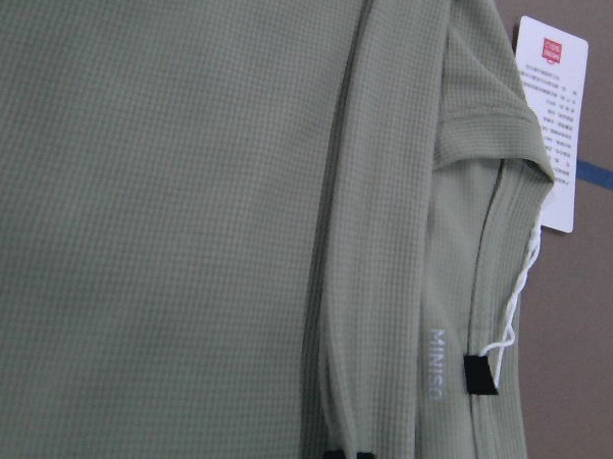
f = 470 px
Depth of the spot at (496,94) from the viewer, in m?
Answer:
0.206
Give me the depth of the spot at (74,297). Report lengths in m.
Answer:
0.139
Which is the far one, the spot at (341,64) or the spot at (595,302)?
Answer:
spot at (595,302)
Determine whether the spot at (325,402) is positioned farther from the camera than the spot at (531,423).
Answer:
No
